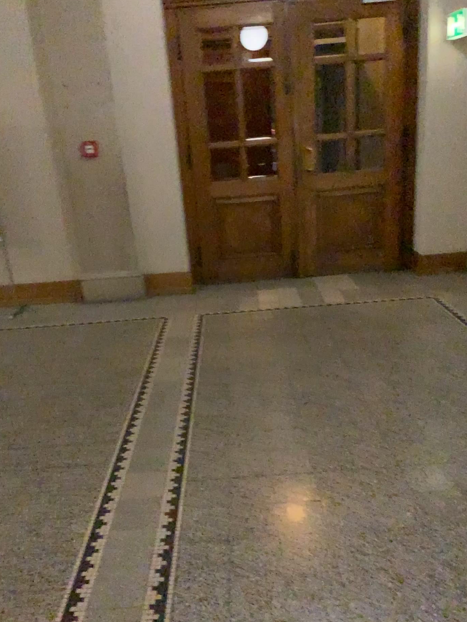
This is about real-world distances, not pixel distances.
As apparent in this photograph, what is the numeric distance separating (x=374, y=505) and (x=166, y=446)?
3.63ft

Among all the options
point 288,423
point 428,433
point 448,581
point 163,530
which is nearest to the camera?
point 448,581

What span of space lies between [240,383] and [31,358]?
175 cm

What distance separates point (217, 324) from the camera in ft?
15.1

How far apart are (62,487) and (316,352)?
1998 mm

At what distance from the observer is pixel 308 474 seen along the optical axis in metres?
2.53

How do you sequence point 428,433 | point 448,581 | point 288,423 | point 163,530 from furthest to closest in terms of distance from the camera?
point 288,423, point 428,433, point 163,530, point 448,581

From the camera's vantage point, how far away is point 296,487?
2446mm

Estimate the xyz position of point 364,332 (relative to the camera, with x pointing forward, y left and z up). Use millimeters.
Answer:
(4172, -1010, -167)

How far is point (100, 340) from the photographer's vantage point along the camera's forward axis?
4.44 meters

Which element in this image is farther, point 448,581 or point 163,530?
point 163,530

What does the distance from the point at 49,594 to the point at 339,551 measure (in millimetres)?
1077

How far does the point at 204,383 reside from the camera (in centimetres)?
354

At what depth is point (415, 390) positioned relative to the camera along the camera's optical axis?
3.24 meters

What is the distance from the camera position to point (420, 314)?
4421 millimetres

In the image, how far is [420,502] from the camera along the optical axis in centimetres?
228

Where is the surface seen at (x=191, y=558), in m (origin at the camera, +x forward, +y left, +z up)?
(2.08, 0.16, -0.95)

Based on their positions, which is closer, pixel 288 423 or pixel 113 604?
pixel 113 604

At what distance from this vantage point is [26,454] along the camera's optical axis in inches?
113

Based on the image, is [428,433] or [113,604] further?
[428,433]

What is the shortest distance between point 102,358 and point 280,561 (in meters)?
2.42

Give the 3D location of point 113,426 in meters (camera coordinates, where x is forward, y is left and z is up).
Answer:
(3.09, 0.69, -0.66)

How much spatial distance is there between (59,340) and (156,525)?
259cm
